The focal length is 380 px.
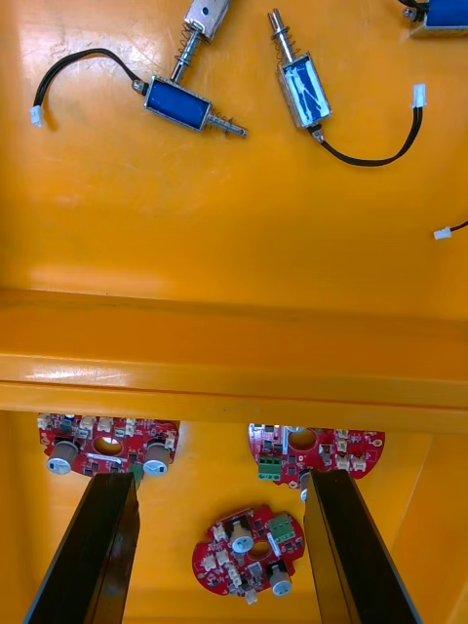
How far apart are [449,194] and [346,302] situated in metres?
0.08

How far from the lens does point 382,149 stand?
0.667 ft

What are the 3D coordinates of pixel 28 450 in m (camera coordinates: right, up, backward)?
(-0.140, -0.106, -0.270)

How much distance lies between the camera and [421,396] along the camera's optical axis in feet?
0.60

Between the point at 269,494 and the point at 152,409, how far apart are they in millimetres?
159

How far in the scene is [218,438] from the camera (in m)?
0.27

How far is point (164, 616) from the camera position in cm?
34.1

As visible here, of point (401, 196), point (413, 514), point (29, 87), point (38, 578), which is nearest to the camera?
point (29, 87)

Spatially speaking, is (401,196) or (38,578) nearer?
(401,196)

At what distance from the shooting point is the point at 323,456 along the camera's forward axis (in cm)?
26.5

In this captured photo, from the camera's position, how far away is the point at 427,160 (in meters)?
0.21

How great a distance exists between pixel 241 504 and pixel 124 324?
0.18 metres

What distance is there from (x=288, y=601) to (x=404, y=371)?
281 millimetres

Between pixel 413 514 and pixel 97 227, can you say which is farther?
pixel 413 514

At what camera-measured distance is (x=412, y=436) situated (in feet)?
0.90

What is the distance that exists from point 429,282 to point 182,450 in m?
0.20

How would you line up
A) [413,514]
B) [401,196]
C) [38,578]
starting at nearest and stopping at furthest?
[401,196]
[413,514]
[38,578]

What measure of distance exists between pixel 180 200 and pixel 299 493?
232 millimetres

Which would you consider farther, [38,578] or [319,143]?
[38,578]

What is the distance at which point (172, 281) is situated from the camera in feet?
0.74

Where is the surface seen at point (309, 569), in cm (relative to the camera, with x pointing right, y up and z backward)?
(7.2, -22.8, -32.3)

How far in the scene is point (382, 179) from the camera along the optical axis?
209 mm

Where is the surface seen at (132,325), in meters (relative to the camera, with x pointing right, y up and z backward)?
(-0.049, -0.012, -0.204)
